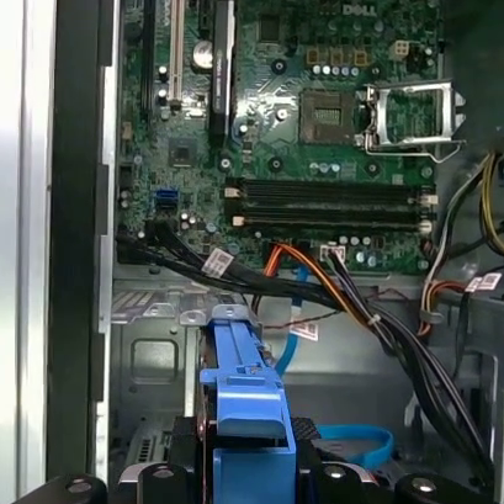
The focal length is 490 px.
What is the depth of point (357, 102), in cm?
37.7
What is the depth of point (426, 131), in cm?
37.8
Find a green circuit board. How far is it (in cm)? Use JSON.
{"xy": [325, 30], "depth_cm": 37.6}
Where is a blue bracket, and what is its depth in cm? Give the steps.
Location: (254, 477)
Endpoints: (217, 434), (291, 428)
Span in the image = sqrt((291 - 217)**2 + (434 - 428)**2) = 74 px
Real span ~ 1.9 cm
Depth = focal length * real span / span in the image = 490 * 1.9 / 74 = 12.6 cm
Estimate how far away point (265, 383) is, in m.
0.14
